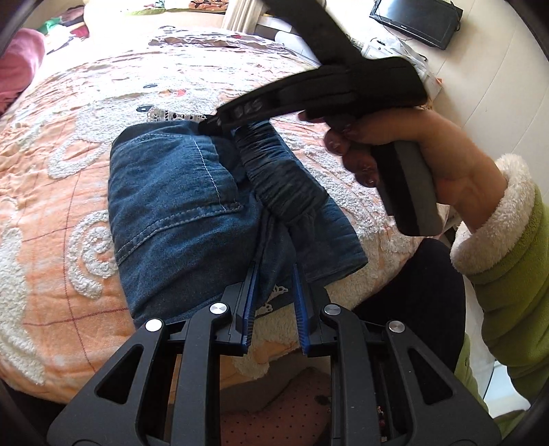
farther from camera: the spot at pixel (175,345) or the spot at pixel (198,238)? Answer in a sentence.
Of the spot at pixel (175,345) and the spot at pixel (198,238), the more distant from the viewpoint is the spot at pixel (198,238).
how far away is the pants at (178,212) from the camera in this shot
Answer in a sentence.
The distance from the camera to the pants at (178,212) is 0.103 meters.
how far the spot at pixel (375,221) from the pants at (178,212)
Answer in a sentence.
Going straight from the spot at pixel (375,221) to the pants at (178,212) covers 0.208 meters.
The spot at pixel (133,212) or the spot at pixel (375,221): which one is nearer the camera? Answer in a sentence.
From the camera's viewpoint, the closer of the spot at pixel (133,212) and the spot at pixel (375,221) is the spot at pixel (133,212).
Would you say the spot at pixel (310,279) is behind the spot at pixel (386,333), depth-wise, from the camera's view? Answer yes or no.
yes
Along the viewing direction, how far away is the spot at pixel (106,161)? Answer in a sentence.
Seen from the camera, the spot at pixel (106,161) lies at a depth of 0.168 meters.
